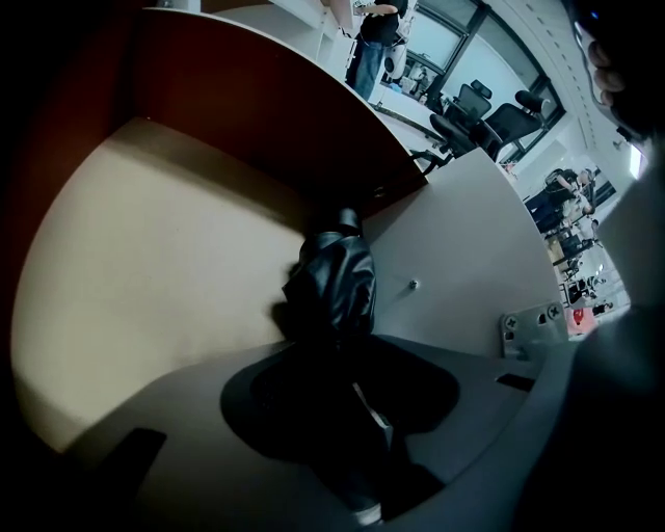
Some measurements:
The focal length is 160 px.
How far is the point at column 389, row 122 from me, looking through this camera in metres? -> 1.63 metres
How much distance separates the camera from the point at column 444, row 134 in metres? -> 0.79 metres
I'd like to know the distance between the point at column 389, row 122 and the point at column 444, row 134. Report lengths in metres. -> 1.30 metres
